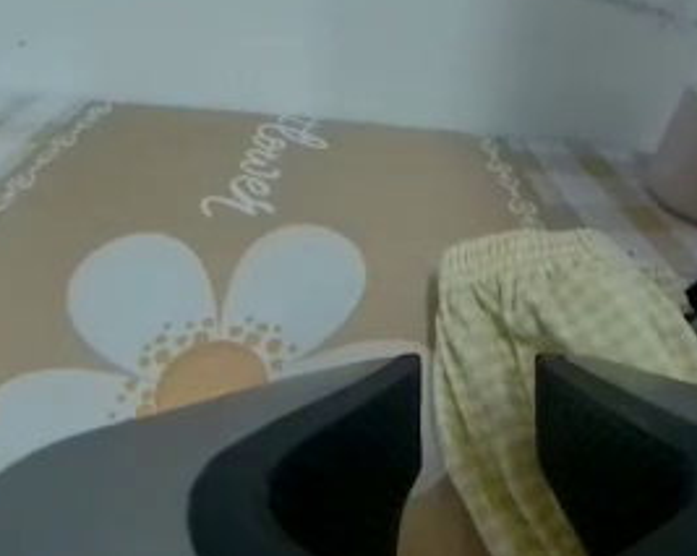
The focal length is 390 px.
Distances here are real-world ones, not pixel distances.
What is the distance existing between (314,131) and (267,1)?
100 mm

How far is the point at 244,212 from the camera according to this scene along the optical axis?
0.706 ft

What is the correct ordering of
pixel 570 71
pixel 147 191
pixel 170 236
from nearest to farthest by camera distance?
pixel 170 236
pixel 147 191
pixel 570 71

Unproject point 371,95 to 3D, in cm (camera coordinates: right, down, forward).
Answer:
(1.3, -13.8, 28.3)

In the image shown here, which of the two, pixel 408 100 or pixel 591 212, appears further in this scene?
pixel 408 100

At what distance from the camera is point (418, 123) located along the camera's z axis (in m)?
0.296

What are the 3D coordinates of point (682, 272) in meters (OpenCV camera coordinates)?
(0.193, 0.008, 0.183)

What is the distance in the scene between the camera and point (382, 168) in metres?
0.252

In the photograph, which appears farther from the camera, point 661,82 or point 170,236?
point 661,82

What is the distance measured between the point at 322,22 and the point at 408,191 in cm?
14.1

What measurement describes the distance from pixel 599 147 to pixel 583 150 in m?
0.023

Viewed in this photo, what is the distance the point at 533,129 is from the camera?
0.290m

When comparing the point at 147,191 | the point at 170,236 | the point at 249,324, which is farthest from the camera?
the point at 147,191

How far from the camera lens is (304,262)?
0.631 ft

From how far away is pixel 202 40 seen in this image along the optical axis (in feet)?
0.865

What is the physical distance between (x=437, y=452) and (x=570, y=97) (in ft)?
0.943

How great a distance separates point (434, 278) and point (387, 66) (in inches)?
6.92

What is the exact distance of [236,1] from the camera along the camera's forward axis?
242 mm

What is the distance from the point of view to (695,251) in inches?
7.71

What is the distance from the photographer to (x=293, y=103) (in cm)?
29.3

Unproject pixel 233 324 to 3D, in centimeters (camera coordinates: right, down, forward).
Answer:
(-4.6, 1.9, 16.7)

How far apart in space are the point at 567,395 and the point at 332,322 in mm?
104

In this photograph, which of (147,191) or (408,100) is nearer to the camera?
(147,191)
